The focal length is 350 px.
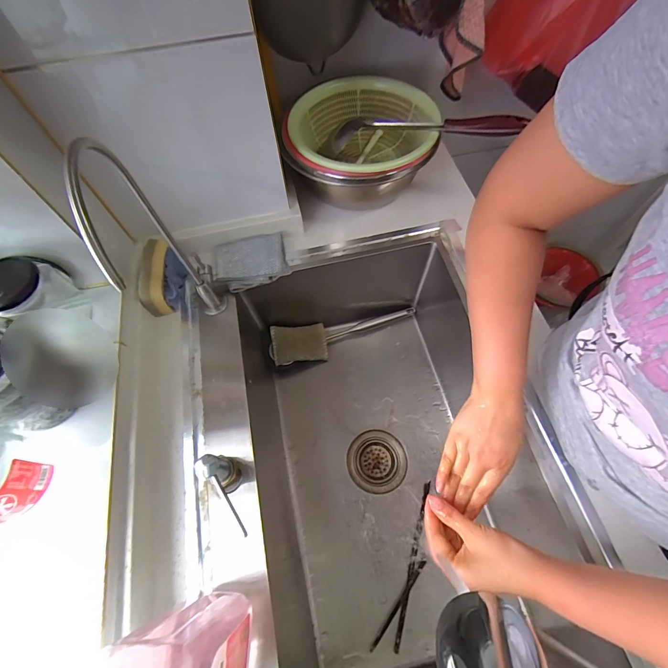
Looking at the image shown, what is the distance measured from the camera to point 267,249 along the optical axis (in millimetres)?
586

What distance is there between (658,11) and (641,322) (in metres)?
0.168

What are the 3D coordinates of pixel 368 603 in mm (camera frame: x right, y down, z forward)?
(54, 430, 558)

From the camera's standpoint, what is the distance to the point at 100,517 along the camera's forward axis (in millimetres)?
477

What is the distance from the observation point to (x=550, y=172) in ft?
0.945

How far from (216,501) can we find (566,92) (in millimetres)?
529

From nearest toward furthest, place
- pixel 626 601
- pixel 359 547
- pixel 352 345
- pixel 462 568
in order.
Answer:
pixel 626 601 → pixel 462 568 → pixel 359 547 → pixel 352 345

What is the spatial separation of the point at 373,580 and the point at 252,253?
0.573 m

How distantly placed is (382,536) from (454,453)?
0.881ft

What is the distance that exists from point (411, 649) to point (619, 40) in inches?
28.26

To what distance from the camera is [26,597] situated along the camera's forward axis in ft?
1.289

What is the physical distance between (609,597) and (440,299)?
58.1 cm

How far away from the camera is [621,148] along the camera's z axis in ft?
0.760

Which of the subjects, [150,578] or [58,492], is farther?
[58,492]

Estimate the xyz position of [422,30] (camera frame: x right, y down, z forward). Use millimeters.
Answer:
(127, -436, 504)

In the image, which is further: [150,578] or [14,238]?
[14,238]

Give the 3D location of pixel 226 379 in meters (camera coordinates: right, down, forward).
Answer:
(-0.239, 0.100, 0.777)

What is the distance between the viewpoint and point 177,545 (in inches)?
16.35

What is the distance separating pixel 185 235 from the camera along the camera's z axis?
1.885 ft

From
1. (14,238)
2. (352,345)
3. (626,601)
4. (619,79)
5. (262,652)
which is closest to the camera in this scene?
(619,79)

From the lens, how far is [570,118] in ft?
0.810

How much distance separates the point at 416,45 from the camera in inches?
24.64

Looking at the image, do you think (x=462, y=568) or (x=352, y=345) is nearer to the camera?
(x=462, y=568)
